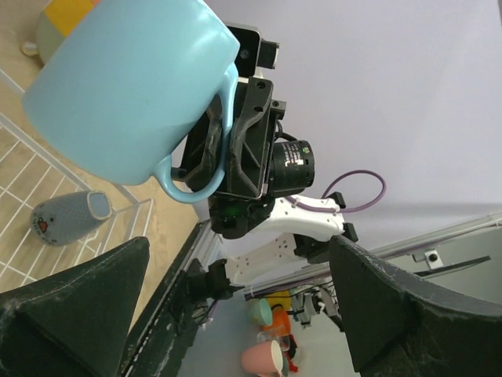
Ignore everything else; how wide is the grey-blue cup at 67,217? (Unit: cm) 6.3 cm
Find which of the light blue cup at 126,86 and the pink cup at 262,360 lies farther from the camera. the pink cup
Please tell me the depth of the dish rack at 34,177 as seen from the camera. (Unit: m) 0.445 m
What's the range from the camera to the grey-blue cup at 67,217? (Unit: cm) 39.7 cm
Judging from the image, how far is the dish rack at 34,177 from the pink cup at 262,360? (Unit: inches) 29.1 in
